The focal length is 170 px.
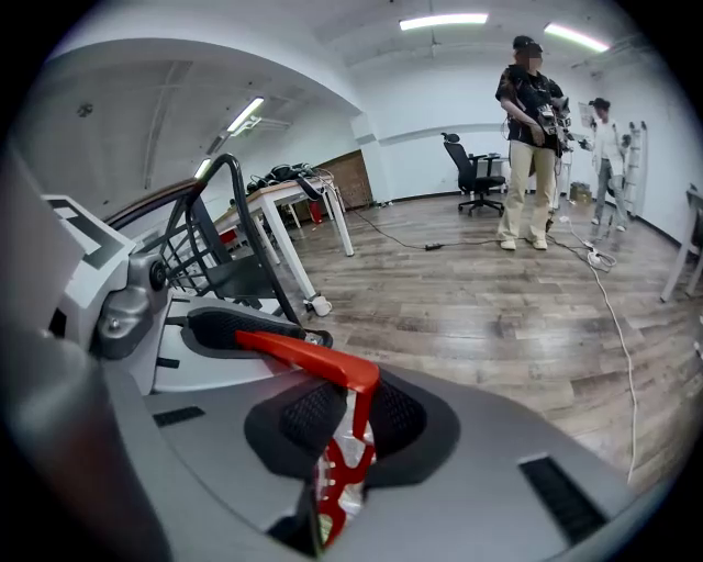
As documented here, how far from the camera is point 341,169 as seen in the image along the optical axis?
374.4cm

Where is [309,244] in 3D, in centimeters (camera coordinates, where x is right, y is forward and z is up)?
(-71.9, 252.4, 57.6)

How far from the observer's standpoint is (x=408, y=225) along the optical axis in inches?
79.39

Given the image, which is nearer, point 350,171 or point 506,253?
point 506,253

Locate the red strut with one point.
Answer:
[349, 439]

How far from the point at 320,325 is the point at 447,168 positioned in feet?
13.293

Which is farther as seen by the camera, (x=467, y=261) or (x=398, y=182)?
(x=398, y=182)

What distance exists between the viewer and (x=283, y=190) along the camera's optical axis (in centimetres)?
82.7

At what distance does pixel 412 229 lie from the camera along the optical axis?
1.848 m

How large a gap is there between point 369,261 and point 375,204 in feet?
10.112

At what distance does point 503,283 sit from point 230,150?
272.98 inches

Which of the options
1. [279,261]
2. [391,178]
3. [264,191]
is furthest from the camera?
[391,178]

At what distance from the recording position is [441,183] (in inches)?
125.15

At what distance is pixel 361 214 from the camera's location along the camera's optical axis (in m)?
3.474

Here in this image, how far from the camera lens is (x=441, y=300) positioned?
819 mm

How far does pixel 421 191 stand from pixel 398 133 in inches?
55.74

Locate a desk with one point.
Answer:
(287, 198)

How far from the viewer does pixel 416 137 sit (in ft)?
9.042

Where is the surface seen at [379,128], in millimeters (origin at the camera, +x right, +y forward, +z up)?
(546, 2834, 3329)
